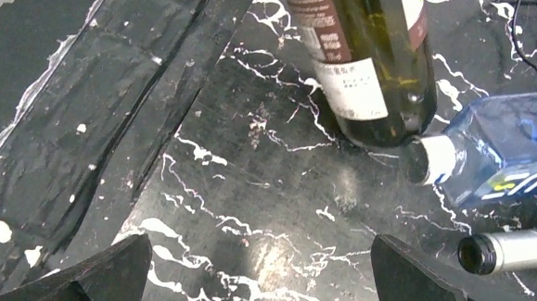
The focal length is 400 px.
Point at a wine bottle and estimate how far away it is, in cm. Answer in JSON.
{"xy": [355, 3], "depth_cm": 20.7}
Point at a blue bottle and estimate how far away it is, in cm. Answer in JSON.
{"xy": [528, 144], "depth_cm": 25.8}
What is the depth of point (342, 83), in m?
0.247
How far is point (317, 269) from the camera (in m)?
0.311
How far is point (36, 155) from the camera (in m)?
0.288
